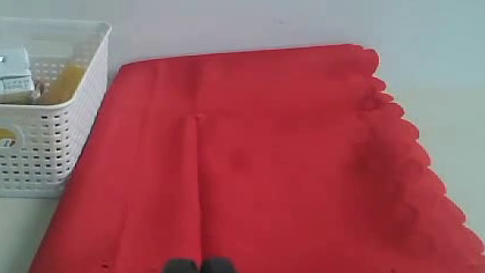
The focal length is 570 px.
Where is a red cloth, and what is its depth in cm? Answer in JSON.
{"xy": [273, 161], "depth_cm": 52.0}
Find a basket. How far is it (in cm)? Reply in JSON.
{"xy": [6, 172], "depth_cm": 46.8}
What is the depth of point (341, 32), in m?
0.665
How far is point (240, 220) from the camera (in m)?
0.442
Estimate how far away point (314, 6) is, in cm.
64.8
